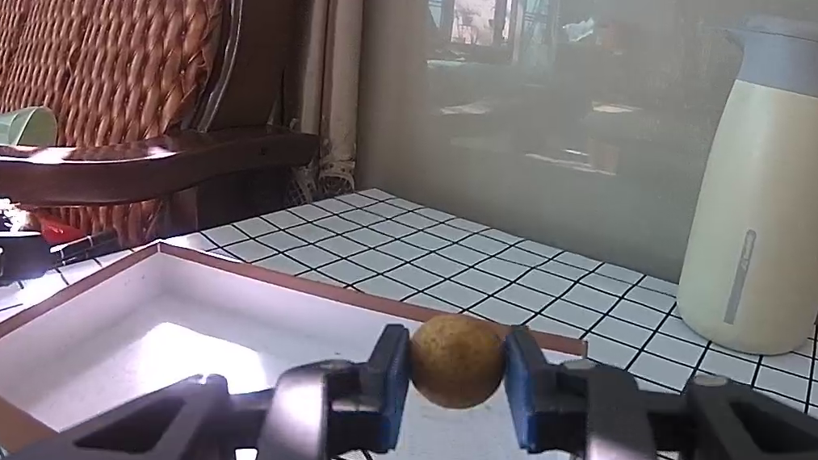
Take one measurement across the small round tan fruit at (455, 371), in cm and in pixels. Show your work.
True size ≈ 2.0 cm
Edge pixels: (452, 408), (460, 316)
Size in pixels = √((460 − 452)² + (408 − 316)²) = 92 px
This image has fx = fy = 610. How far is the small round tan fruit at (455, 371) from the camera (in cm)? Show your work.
Depth = focal length × true size ÷ size in pixels = 610 × 2.0 ÷ 92 = 13.3 cm
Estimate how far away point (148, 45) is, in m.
0.765
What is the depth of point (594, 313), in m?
0.505
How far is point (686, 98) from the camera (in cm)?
57.7
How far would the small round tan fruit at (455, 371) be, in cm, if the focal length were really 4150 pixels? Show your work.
Depth = focal length × true size ÷ size in pixels = 4150 × 2.0 ÷ 92 = 90.2 cm
